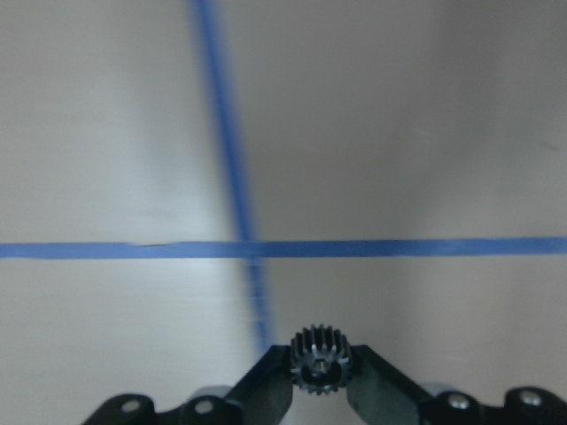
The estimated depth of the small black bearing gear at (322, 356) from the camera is 0.136 meters.
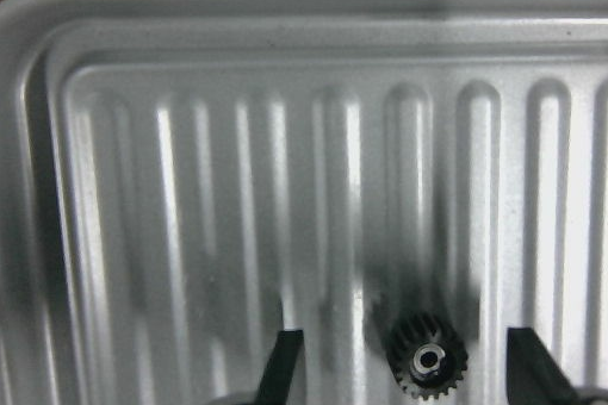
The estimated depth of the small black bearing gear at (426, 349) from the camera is 0.157 meters.
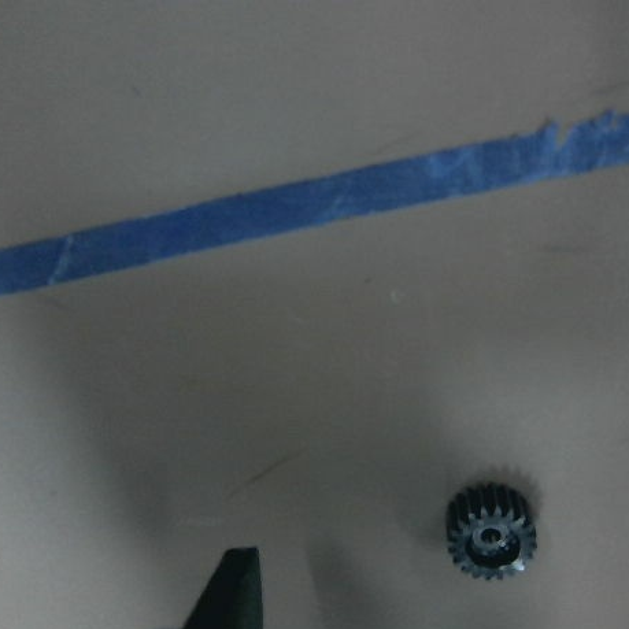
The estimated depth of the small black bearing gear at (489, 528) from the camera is 0.165 meters.
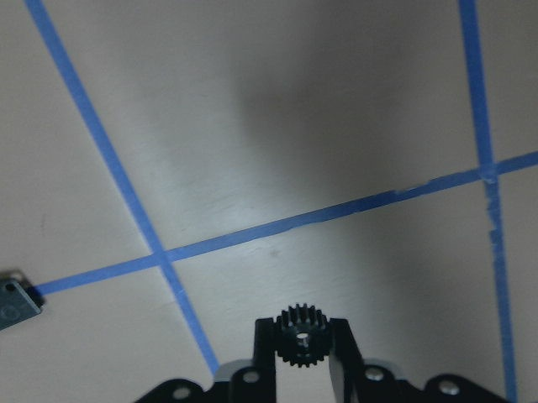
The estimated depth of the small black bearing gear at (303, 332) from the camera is 0.146 meters.
